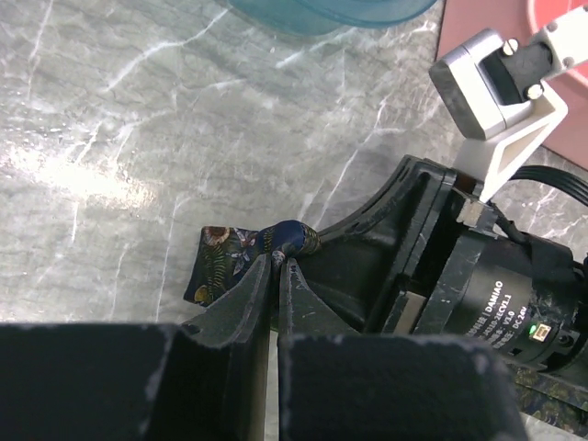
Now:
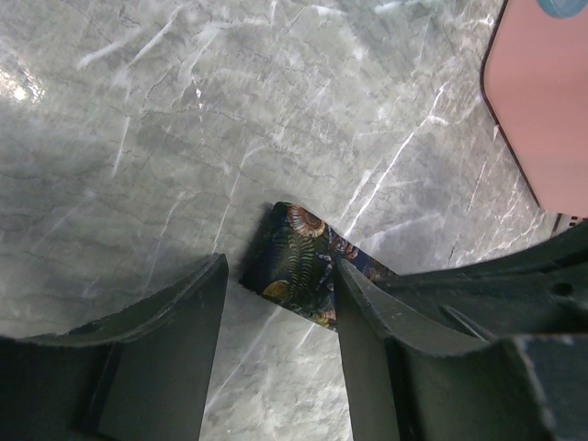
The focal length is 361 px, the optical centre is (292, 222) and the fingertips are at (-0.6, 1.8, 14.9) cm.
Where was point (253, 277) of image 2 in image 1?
[188, 292]
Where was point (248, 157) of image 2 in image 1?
[178, 208]
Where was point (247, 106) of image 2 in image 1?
[168, 172]
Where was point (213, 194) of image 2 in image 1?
[153, 240]
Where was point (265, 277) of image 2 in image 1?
[193, 288]
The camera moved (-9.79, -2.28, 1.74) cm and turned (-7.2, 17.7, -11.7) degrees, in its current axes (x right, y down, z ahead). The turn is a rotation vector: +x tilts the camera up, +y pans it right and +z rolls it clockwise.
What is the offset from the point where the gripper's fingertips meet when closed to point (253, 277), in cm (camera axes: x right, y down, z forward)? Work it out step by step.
Same point in image 1: (188, 292)
Lens distortion: small
Corrected for the turn = (188, 292) rotated by (7.2, -17.7, 11.7) degrees = (44, 215)
Shift in x = 44 - 253 = -209 px
Pixels from centre = 44 - 292 = -248 px
Depth = (focal length × move right - pixels from centre × move ahead) / shift = (361 × (-9.79) - (-248) × 1.74) / (-209) = (-3534.19 - (-431.52)) / (-209) = -3102.67 / (-209) = 14.8 cm
Right of the camera = (x - centre x) × depth / focal length = (253 - 292) × 14.8 / 361 = -1.6 cm
Down from the camera = (y - centre y) × depth / focal length = (277 - 222) × 14.8 / 361 = 2.3 cm
From the fingertips = (right, down, depth) - fingertips = (-1.6, 2.3, 14.8) - (-0.6, 1.8, 14.9) = (-1.0, 0.5, -0.1) cm
Between the fingers? yes
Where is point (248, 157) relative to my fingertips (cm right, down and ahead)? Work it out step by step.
Same point in image 1: (178, 208)
Lens distortion: small
Corrected for the turn = (178, 208) rotated by (7.2, -17.7, 11.7) degrees = (46, 116)
Shift in x = 46 - 248 = -202 px
Pixels from centre = 46 - 292 = -246 px
Depth = (focal length × move right - pixels from centre × move ahead) / shift = (361 × (-9.79) - (-246) × 1.74) / (-202) = (-3534.19 - (-428.04)) / (-202) = -3106.15 / (-202) = 15.4 cm
Right of the camera = (x - centre x) × depth / focal length = (248 - 292) × 15.4 / 361 = -1.9 cm
Down from the camera = (y - centre y) × depth / focal length = (157 - 222) × 15.4 / 361 = -2.8 cm
From the fingertips = (right, down, depth) - fingertips = (-1.9, -2.8, 15.4) - (-0.6, 1.8, 14.9) = (-1.3, -4.6, 0.5) cm
Between the fingers? no
